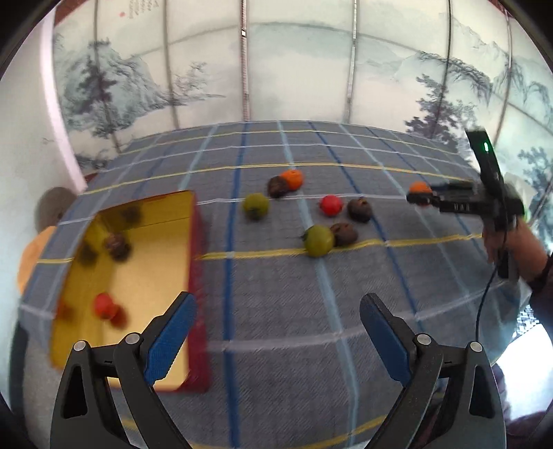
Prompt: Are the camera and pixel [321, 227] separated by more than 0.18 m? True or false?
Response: true

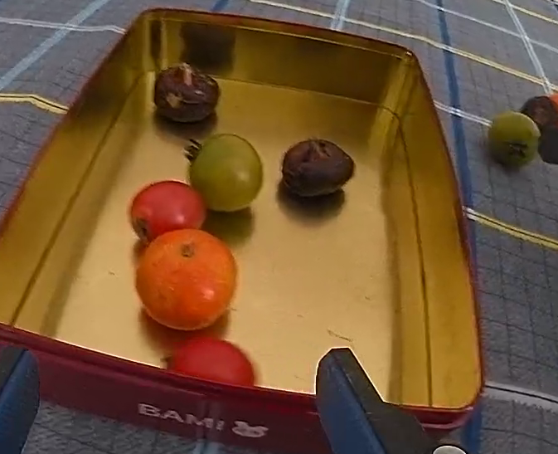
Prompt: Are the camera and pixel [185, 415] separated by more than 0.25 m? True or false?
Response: false

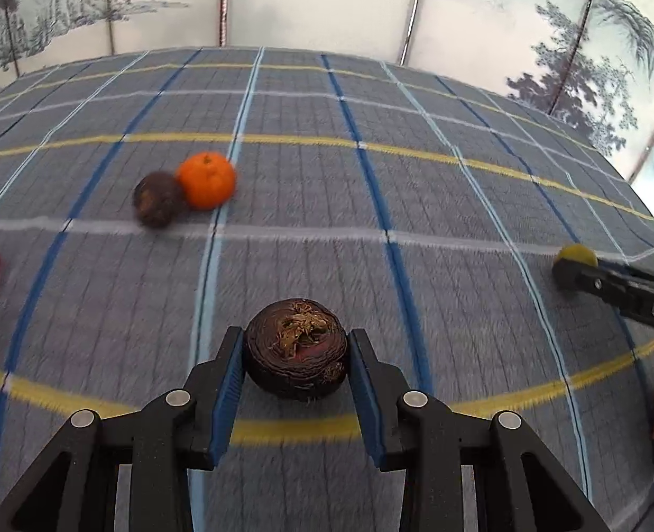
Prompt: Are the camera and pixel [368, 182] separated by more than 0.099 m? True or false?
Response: true

